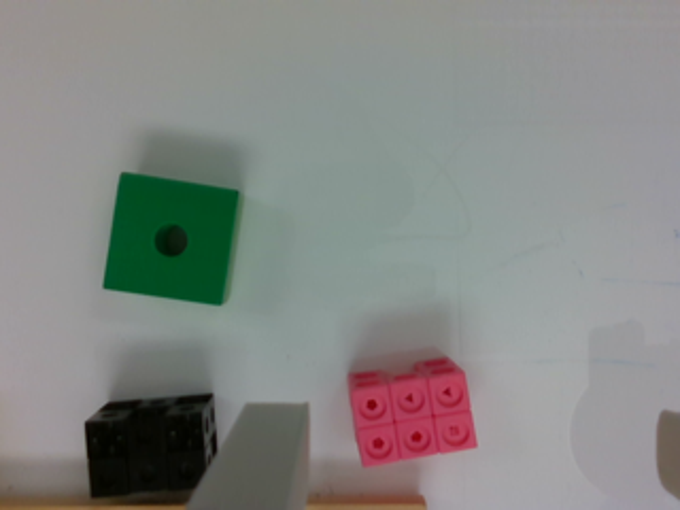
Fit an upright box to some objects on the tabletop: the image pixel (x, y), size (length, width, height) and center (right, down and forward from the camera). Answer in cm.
- black cube block: [107, 434], [2.2, 2.1, 3.4], [-11.3, 8.7, 33.4] cm
- black cube block: [147, 438], [2.2, 1.6, 3.4], [-9.4, 8.7, 33.5] cm
- black cube block: [190, 421], [2.4, 2.1, 3.3], [-7.5, 8.5, 33.6] cm
- pink cube block: [370, 404], [2.3, 1.9, 3.6], [1.5, 7.3, 33.8] cm
- pink cube block: [449, 392], [2.3, 2.0, 3.6], [5.2, 6.6, 34.0] cm
- green block with hole: [168, 239], [6.0, 5.8, 2.8], [-8.3, -0.8, 33.7] cm

